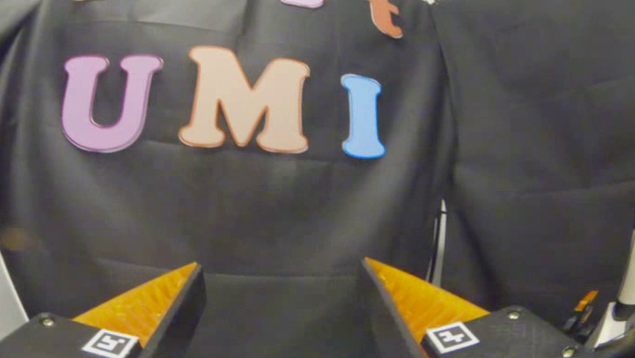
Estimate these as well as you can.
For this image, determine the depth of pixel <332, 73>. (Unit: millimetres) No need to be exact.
About 948 mm.
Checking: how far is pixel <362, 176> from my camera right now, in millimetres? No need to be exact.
About 930 mm.
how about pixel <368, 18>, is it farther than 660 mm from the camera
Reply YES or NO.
YES.
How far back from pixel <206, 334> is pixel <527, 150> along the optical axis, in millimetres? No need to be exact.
About 181 mm.
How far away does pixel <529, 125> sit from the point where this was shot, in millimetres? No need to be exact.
About 899 mm.
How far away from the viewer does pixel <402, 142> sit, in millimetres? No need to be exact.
About 1001 mm.
